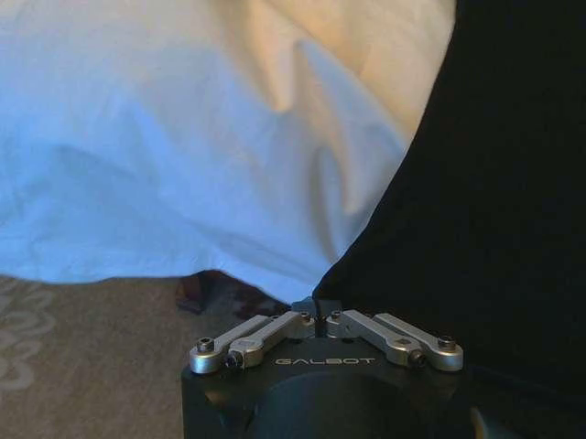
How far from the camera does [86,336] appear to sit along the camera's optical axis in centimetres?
84.4

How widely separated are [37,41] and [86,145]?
5.9 centimetres

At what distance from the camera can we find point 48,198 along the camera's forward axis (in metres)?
0.23

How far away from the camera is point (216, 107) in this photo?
219 millimetres

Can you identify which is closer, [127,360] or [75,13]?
[75,13]

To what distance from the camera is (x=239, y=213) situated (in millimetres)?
238

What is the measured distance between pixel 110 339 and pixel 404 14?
2.891 ft

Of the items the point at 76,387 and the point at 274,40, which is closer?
the point at 274,40

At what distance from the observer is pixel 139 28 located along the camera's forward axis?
214 millimetres

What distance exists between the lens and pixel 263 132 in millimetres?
223

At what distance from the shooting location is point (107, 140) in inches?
8.82

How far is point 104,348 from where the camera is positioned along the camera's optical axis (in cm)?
82.6

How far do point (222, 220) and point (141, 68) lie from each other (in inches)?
4.11

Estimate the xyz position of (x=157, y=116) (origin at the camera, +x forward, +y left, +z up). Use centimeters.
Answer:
(21.7, 8.3, 6.5)

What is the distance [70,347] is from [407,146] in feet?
2.93

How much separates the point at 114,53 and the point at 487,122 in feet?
0.85

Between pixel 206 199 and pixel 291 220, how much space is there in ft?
0.19

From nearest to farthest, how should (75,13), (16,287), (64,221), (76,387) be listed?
1. (75,13)
2. (64,221)
3. (76,387)
4. (16,287)

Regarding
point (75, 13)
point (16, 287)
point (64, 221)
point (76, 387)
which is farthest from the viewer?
point (16, 287)

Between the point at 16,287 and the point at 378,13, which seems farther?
the point at 16,287

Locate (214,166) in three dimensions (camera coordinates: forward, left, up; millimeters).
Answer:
(228, 50, 36)

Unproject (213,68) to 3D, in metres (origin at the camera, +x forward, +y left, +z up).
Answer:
(0.215, 0.048, 0.094)

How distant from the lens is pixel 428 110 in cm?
26.6
